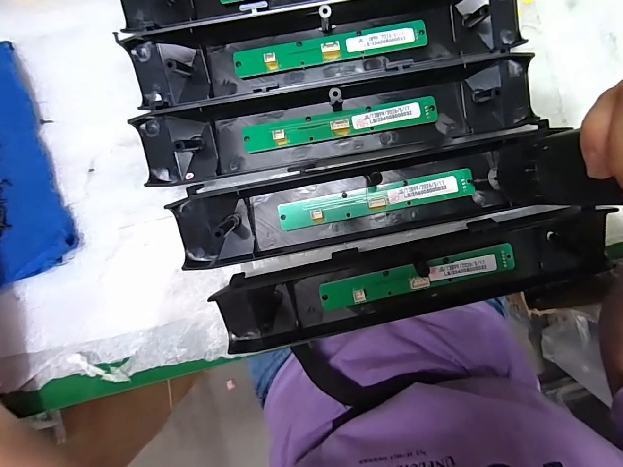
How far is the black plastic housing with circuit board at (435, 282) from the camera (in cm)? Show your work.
Opposite edges: (223, 319), (605, 231)
True span ≈ 26.7 cm
Span in the image = √((605 - 223)² + (319 - 231)²) = 392 px
Focal length ≈ 340 px
Distance from the camera = focal length × true span / span in the image = 340 × 26.7 / 392 = 23.2 cm
